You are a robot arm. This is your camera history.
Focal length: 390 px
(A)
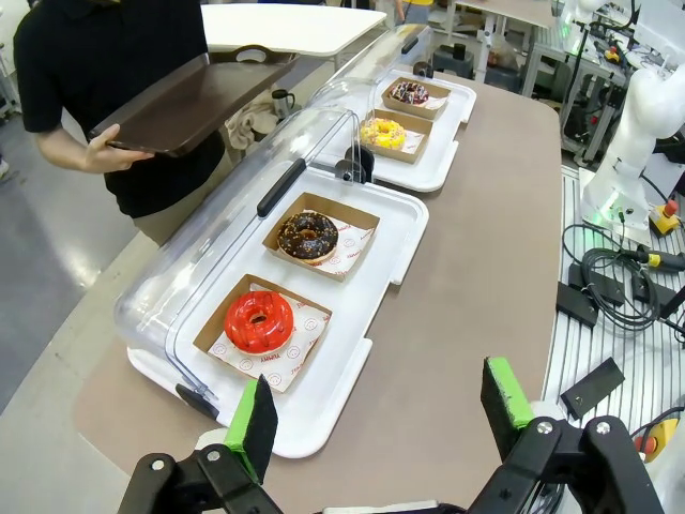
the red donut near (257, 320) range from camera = 50.0 cm
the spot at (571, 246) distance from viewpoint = 80.8 cm
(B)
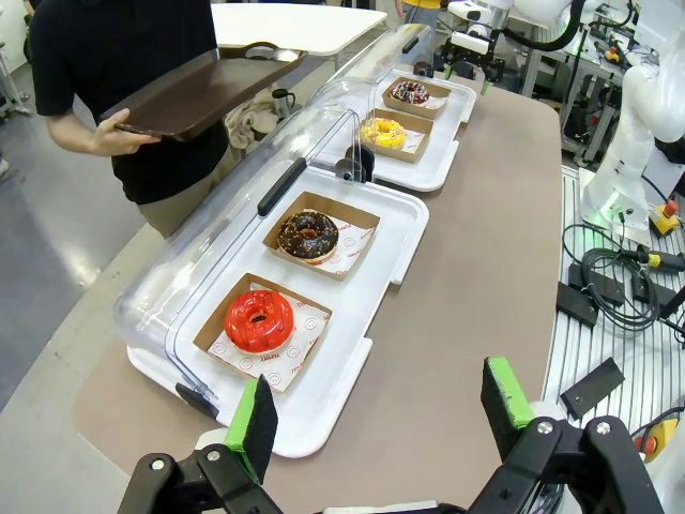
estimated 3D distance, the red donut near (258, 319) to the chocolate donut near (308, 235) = 16.0 cm
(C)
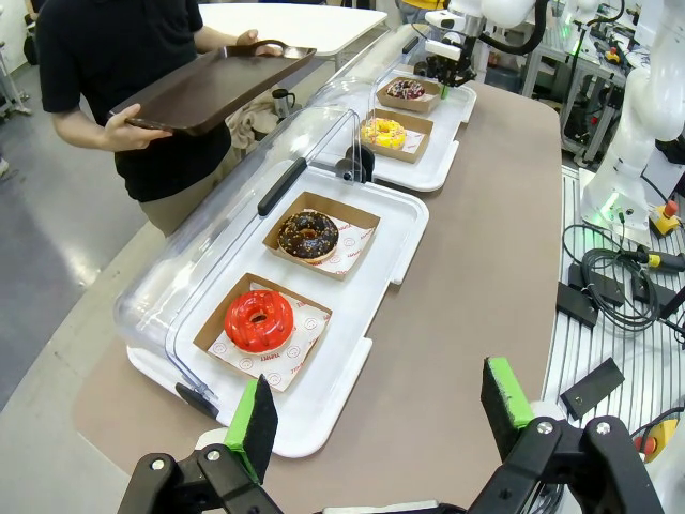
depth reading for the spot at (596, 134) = 203.0 cm
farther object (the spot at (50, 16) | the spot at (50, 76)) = The spot at (50, 76)
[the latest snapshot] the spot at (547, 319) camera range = 53.3 cm
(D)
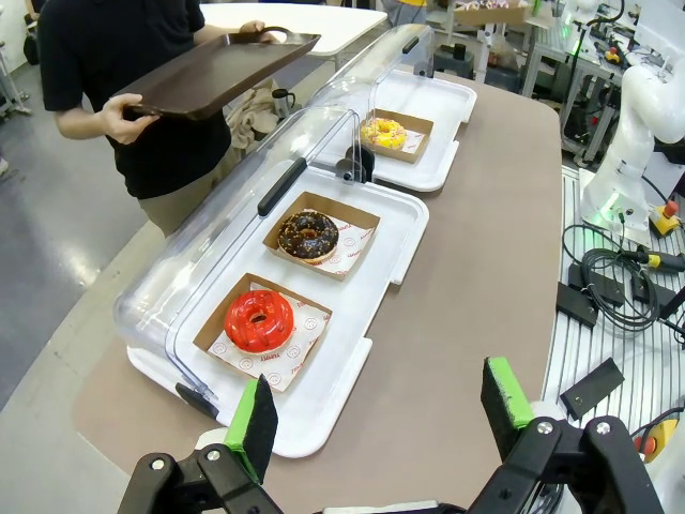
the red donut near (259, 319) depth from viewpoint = 50.0 cm
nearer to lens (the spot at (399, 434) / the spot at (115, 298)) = The spot at (399, 434)
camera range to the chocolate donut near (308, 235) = 59.1 cm
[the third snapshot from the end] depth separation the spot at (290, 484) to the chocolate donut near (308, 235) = 19.4 cm
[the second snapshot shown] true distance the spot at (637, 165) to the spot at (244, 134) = 159.9 cm
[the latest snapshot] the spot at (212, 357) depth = 46.3 cm
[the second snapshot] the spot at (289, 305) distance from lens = 50.9 cm
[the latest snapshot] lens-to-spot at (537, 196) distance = 69.8 cm
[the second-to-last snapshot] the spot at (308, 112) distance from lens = 52.9 cm
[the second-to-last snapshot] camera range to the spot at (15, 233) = 180.7 cm
